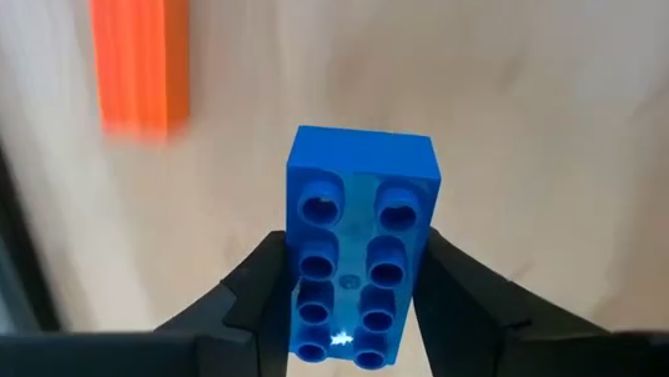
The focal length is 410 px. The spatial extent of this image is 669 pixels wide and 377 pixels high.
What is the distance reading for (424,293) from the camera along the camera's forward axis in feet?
0.30

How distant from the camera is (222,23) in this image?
154 mm

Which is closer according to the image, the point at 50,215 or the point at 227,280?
the point at 227,280

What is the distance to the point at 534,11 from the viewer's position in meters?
0.14

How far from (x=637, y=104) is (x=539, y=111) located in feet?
0.10

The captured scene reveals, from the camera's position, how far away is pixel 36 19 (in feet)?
0.54

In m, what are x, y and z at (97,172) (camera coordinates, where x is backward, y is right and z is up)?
(-0.189, -0.114, 0.008)

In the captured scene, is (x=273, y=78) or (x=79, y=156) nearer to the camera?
(x=273, y=78)

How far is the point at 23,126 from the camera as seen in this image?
185 millimetres

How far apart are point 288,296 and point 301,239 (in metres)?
0.01

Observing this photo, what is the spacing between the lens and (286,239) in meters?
0.09

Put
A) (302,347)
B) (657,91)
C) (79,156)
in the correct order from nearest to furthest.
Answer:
1. (302,347)
2. (657,91)
3. (79,156)

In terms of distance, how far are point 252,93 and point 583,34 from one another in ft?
0.39

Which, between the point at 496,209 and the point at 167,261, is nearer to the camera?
the point at 496,209

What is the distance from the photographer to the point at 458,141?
6.19 inches

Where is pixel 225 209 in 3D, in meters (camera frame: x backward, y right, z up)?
(-0.186, -0.051, -0.010)

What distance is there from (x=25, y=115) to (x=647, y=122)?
25.8 centimetres

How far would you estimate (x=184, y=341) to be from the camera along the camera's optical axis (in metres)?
0.04

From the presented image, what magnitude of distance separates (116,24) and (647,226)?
21.2 cm

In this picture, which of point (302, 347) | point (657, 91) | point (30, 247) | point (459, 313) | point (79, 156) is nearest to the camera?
point (459, 313)

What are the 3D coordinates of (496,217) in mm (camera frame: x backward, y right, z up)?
(-166, 65, -12)

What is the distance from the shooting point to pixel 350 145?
88 millimetres

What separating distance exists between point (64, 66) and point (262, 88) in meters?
0.09
